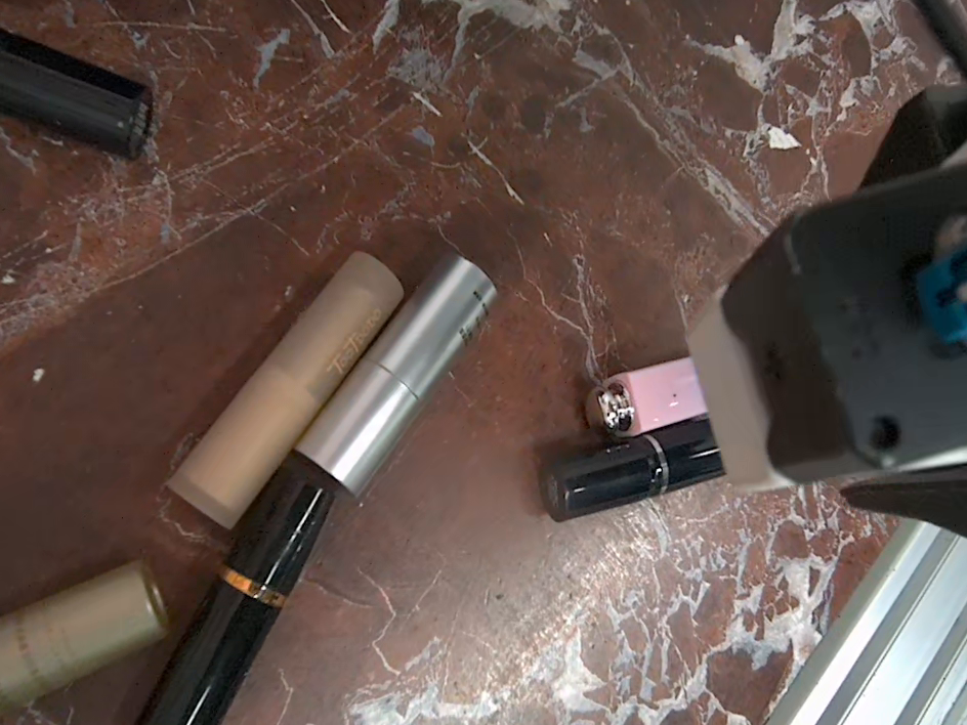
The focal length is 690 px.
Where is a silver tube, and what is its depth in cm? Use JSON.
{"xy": [403, 375], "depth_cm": 20.3}
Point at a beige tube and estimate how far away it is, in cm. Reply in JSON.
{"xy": [285, 417], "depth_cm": 19.3}
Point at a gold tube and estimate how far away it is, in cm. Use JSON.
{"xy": [3, 668], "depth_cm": 16.2}
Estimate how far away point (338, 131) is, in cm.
22.6
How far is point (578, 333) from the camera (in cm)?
24.9
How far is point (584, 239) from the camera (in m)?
0.255
